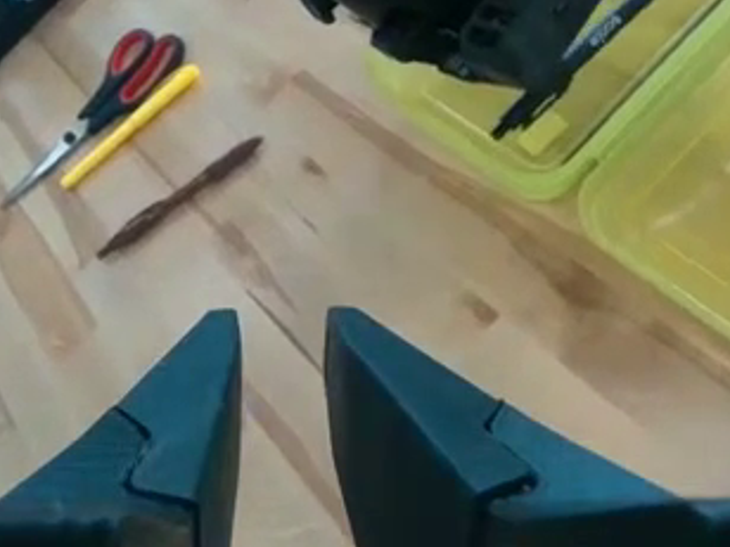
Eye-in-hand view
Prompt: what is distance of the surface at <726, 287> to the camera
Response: About 14.8 in.

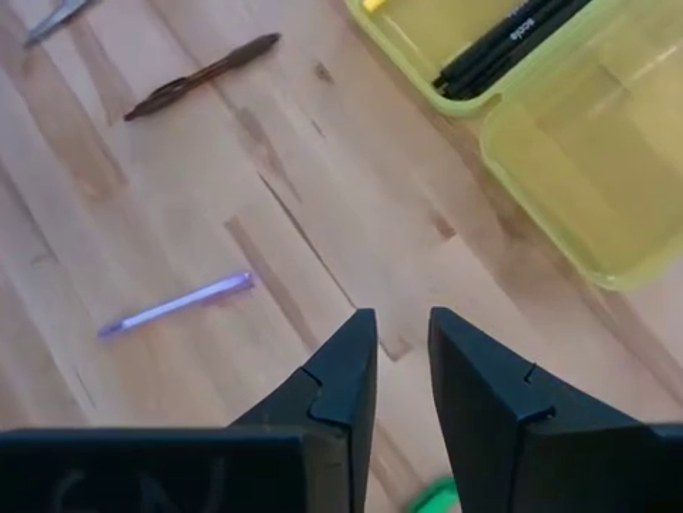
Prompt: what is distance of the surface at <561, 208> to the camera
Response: About 11.6 in.

